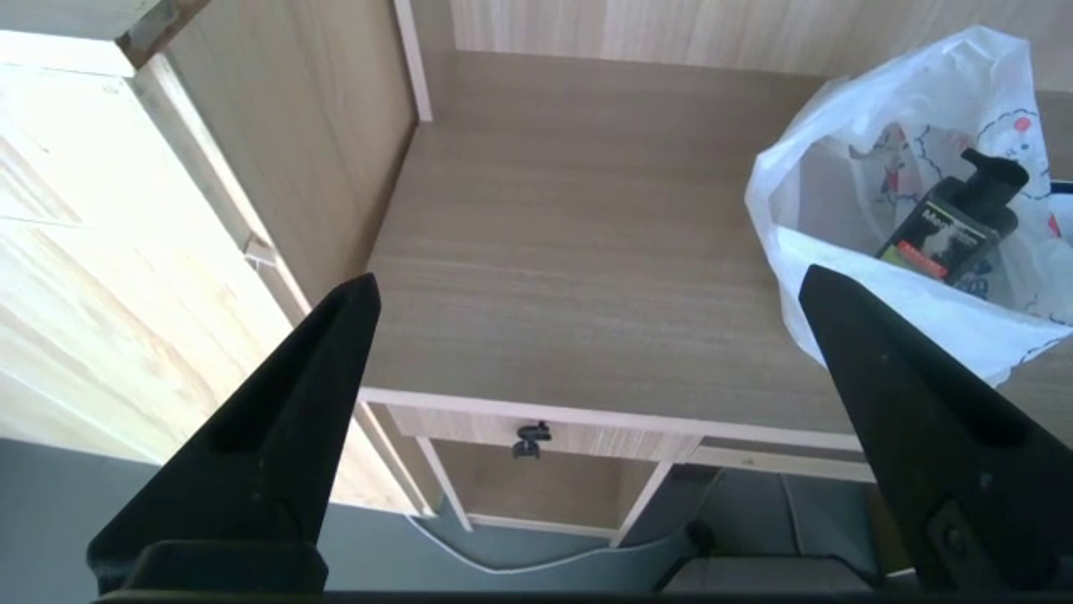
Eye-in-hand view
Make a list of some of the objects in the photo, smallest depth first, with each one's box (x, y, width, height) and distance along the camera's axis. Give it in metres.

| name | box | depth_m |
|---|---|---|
| light wooden cabinet | [0, 0, 439, 513] | 0.321 |
| light wooden cabinet | [360, 0, 713, 544] | 0.494 |
| white plastic bag | [746, 27, 327, 359] | 0.572 |

